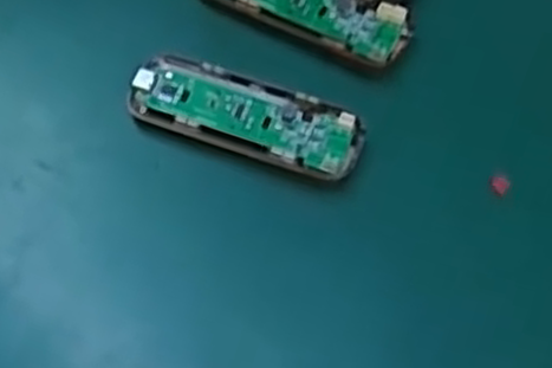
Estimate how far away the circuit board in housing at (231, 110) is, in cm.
32.0
